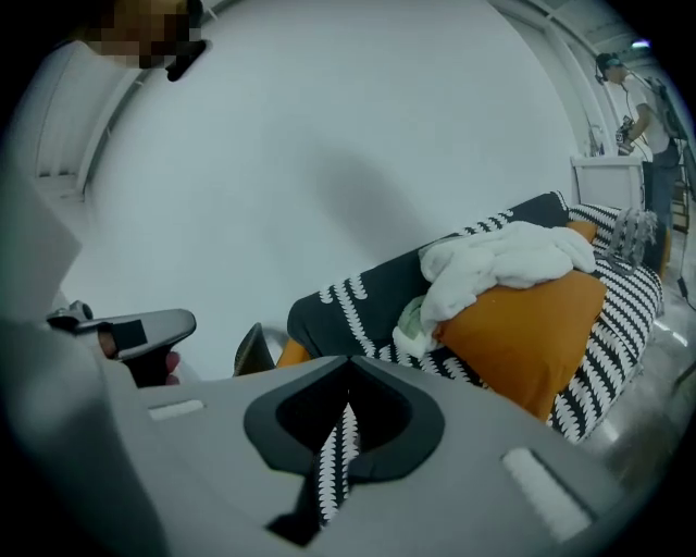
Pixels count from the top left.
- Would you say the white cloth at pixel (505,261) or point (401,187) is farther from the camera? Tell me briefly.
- point (401,187)
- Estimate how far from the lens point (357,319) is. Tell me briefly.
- Maybe 58.5 centimeters.
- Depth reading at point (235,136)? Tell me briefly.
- I'd say 47.8 centimeters.
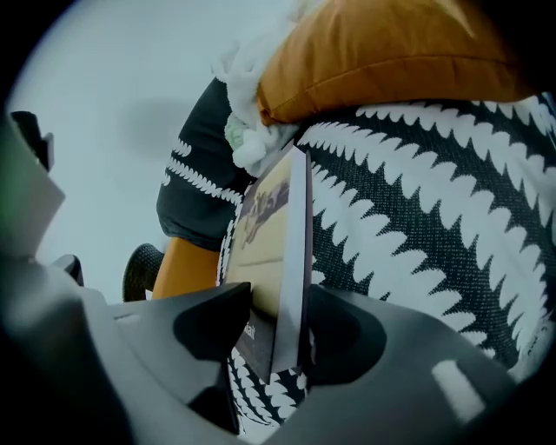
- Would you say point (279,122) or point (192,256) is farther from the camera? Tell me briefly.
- point (192,256)
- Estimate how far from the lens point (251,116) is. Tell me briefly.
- Maybe 22.0 centimeters.
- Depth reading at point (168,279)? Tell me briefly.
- I'd say 30.1 centimeters.
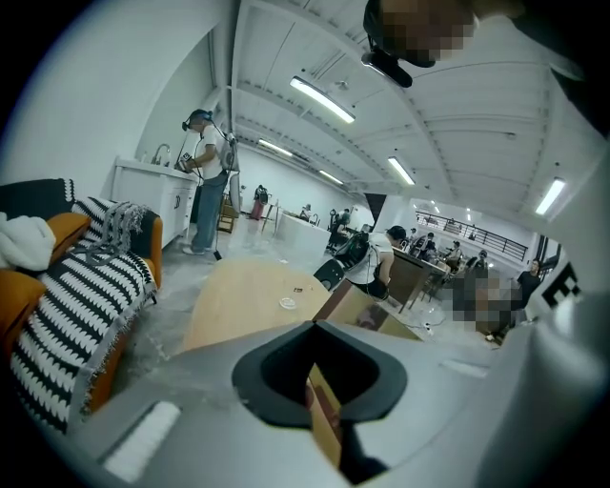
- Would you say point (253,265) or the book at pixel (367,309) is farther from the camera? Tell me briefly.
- point (253,265)
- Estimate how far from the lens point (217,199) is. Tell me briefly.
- Maybe 120.0 centimeters.
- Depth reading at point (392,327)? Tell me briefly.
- I'd say 15.8 centimeters.
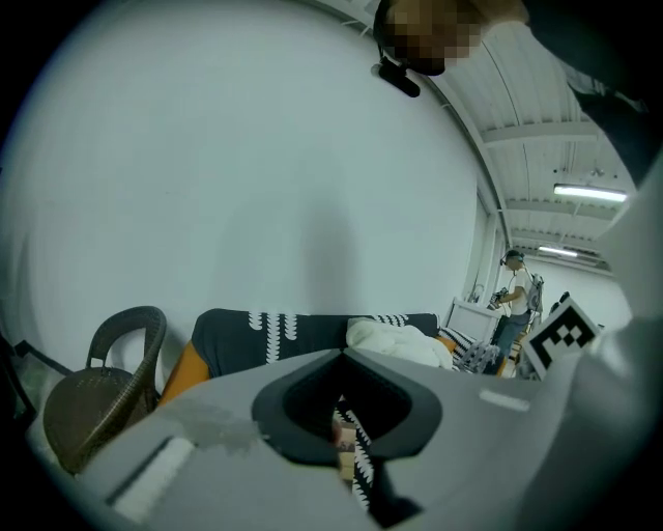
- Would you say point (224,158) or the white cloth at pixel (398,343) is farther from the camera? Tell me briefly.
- the white cloth at pixel (398,343)
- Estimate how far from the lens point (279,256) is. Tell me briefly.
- Maybe 54.8 centimeters.
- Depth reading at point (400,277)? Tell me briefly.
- I'd say 89.9 centimeters.
